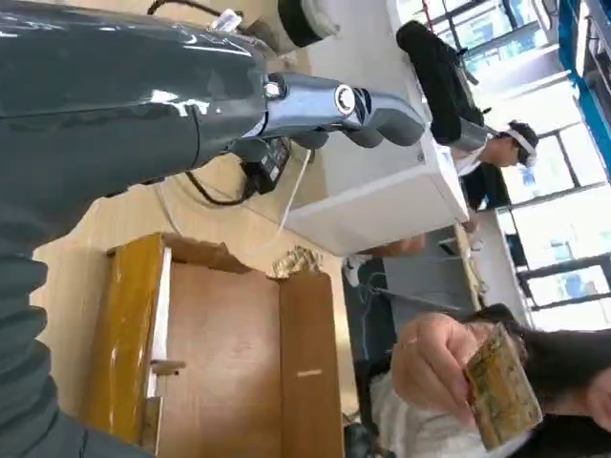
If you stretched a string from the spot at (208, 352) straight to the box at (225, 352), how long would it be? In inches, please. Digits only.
0.7
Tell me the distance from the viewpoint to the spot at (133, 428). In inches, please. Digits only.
10.4
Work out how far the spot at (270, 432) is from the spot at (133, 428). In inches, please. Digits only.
6.1
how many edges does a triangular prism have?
nine edges
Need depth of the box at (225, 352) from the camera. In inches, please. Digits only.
14.9
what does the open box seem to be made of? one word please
cardboard
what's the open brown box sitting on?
it's sitting on a light wood-coloured surface.
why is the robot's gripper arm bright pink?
it isn't pink, it's dark grey
